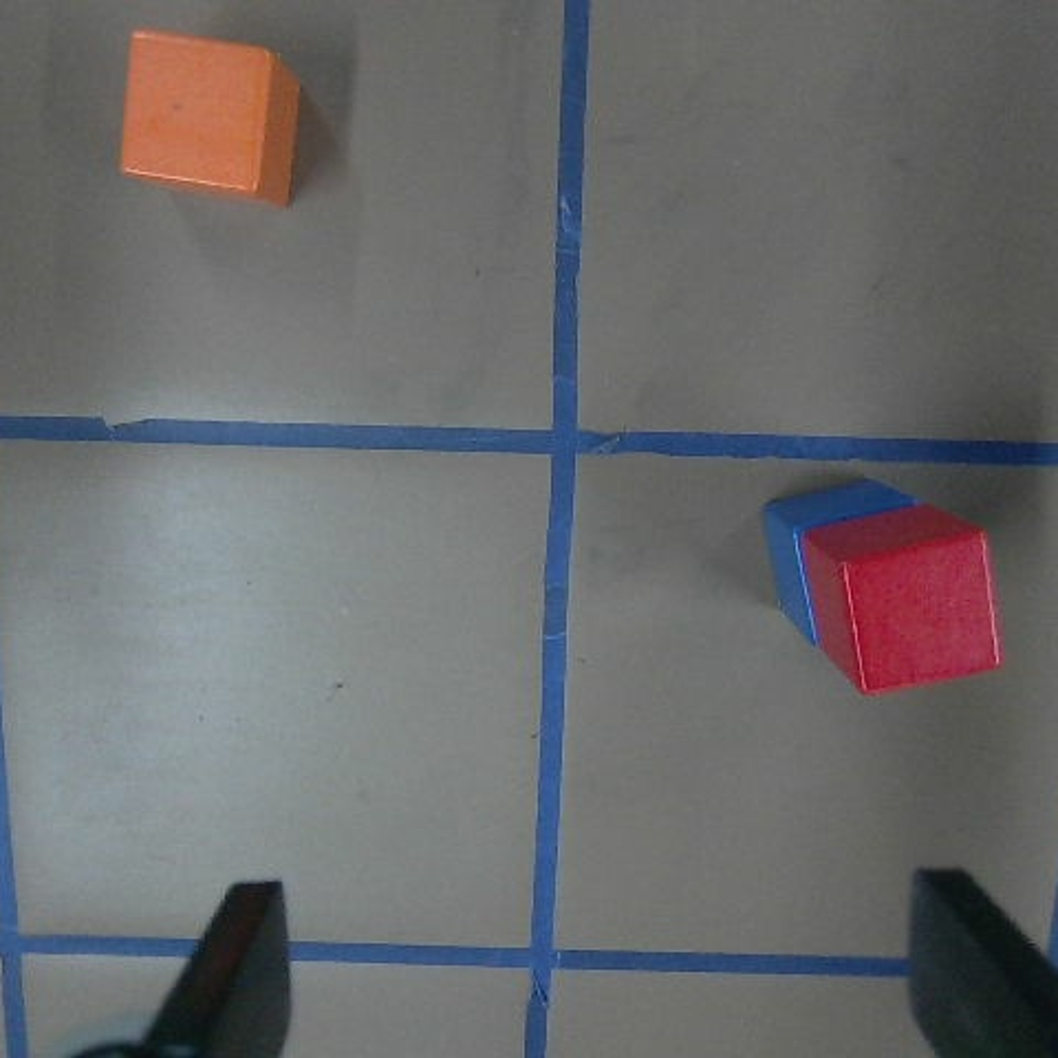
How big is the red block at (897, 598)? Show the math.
Physical size ≈ 5.9 cm
Edges: (817, 614), (992, 581)
Apparent size = √((992 - 817)² + (614 - 581)²) = 178 px
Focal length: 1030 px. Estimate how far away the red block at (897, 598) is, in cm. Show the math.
Depth = focal length · physical size / apparent size = 1030 · 5.9 / 178 = 34.1 cm
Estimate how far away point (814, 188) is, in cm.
40.5
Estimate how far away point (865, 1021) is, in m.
0.477
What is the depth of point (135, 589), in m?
0.437
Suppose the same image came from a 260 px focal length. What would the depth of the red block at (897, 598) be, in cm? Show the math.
Depth = focal length · physical size / apparent size = 260 · 5.9 / 178 = 8.6 cm
